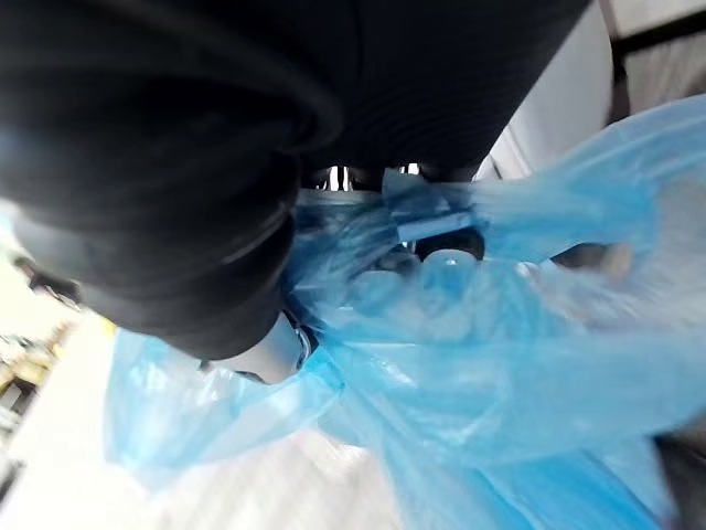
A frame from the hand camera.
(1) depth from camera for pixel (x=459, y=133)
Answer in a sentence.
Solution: In this image, the depth of pixel (x=459, y=133) is roughly 73 mm.
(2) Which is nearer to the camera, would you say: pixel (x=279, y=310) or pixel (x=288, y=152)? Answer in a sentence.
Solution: Depth-wise, of pixel (x=279, y=310) and pixel (x=288, y=152), the nearer is pixel (x=288, y=152).
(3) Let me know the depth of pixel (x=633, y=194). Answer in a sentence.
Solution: The estimated depth of pixel (x=633, y=194) from the camera is 138 mm.
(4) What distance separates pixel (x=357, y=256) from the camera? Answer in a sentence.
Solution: The range from the camera to pixel (x=357, y=256) is 106 mm.
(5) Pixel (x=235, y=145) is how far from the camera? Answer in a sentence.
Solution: Pixel (x=235, y=145) is at a depth of 47 mm.
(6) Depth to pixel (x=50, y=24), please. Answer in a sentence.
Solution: The estimated depth of pixel (x=50, y=24) from the camera is 32 mm.
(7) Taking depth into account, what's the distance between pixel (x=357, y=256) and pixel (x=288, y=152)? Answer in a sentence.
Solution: Measured in 3D, the distance from pixel (x=357, y=256) to pixel (x=288, y=152) is 50 mm.
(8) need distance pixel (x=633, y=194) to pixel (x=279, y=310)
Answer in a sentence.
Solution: Pixel (x=633, y=194) and pixel (x=279, y=310) are 154 mm apart.
